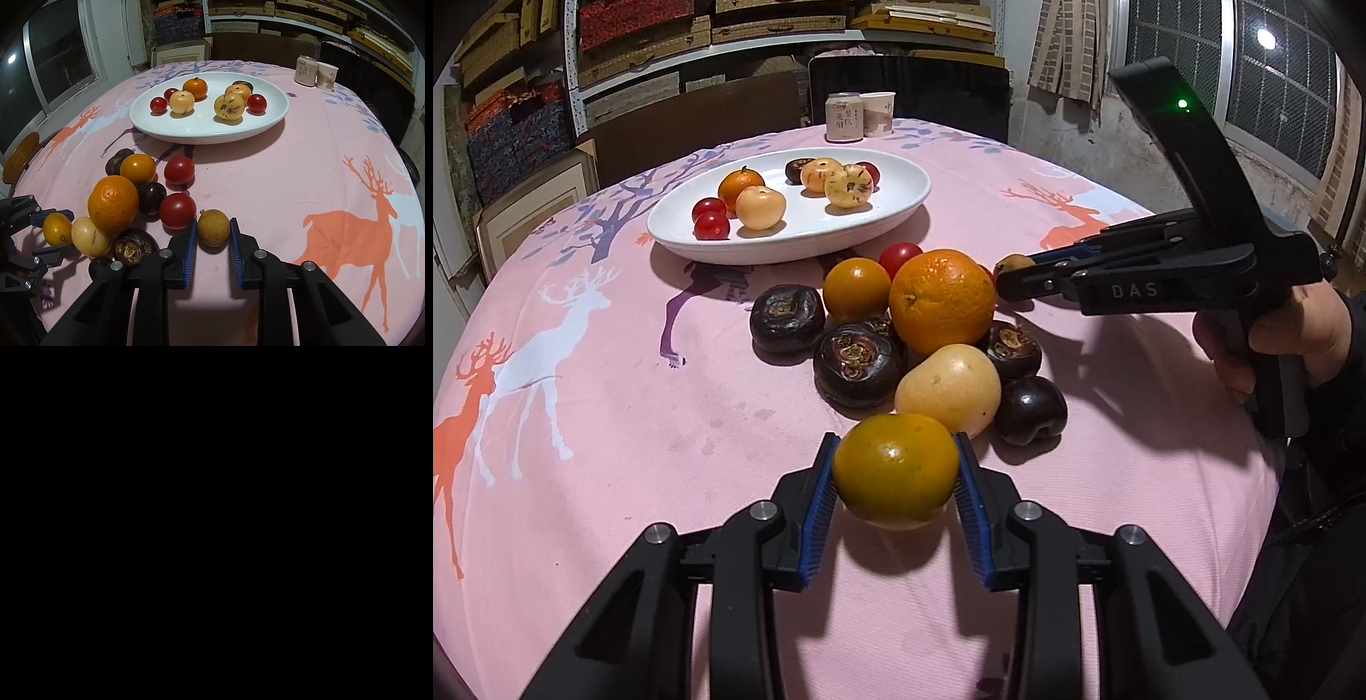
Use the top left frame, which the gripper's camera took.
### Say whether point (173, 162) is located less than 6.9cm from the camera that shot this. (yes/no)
No.

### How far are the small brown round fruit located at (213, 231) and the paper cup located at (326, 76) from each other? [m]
0.510m.

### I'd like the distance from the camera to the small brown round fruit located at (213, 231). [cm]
11.0cm.

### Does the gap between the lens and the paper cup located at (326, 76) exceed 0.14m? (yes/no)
Yes.

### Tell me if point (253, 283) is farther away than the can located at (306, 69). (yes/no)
No.

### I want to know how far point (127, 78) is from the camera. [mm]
1168mm.

